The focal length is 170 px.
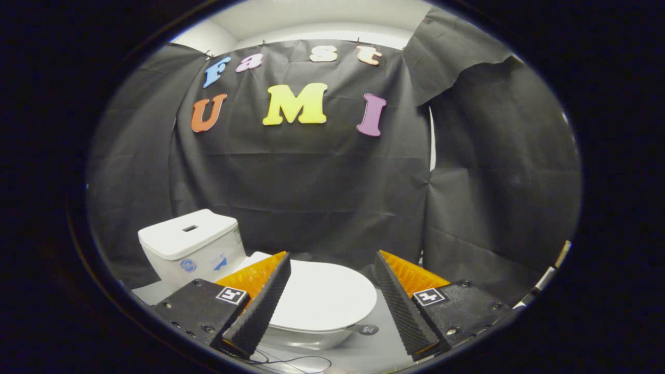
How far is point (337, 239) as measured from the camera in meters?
1.17

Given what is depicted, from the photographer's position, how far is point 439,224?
2.553ft

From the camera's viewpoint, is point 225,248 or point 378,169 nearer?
point 225,248

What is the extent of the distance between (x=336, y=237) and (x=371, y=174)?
21.93 inches

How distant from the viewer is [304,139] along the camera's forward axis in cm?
94.0

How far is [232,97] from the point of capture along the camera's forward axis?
2.700 ft

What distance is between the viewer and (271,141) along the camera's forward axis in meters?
0.93

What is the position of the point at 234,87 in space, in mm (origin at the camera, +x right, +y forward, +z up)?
(-751, 805, 860)

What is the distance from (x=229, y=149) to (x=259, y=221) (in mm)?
601

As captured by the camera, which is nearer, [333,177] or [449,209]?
[449,209]

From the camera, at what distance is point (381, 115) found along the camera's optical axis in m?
0.93

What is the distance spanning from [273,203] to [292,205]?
0.13 meters

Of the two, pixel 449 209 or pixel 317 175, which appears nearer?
pixel 449 209

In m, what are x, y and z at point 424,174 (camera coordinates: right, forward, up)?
(0.522, 0.909, 0.102)

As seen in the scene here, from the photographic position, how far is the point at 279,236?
3.623ft

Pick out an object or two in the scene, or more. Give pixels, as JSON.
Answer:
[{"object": "closed toilet lid", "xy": [325, 301]}]

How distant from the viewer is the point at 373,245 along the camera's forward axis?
1115 millimetres

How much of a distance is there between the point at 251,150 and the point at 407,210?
1.08 m
